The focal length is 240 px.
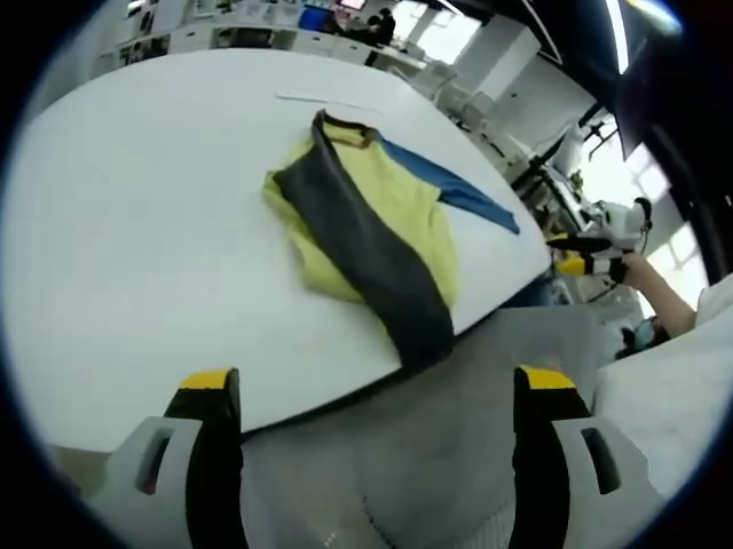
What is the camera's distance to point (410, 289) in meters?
0.260

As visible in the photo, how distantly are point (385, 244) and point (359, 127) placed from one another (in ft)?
0.982

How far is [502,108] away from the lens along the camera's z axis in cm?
356.8

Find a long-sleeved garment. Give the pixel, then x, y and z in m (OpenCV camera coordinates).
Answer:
[389,206], at (0.021, -0.093, 0.356)

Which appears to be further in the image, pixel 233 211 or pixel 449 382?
pixel 449 382

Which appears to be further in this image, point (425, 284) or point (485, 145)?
point (485, 145)

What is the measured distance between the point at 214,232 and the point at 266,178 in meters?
0.092

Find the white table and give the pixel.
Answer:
(138, 229)

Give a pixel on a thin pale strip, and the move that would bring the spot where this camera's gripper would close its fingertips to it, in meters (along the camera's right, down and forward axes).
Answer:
(326, 101), offset (-0.117, -0.461, 0.360)

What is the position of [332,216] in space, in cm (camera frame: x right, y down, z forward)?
(-4.8, -5.8, 26.2)

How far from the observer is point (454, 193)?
0.467 m

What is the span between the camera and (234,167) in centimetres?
27.2

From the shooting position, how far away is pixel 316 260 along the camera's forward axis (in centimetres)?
23.4

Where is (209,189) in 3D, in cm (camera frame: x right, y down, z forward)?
(-20.8, -9.9, 23.9)

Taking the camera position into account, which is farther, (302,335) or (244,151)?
(244,151)

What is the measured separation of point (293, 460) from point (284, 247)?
0.216 metres

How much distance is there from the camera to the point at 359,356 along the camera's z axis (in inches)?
8.96

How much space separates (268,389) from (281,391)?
0.011m

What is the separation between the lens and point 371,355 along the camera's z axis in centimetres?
23.4

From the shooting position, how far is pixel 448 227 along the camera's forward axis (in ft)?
1.344
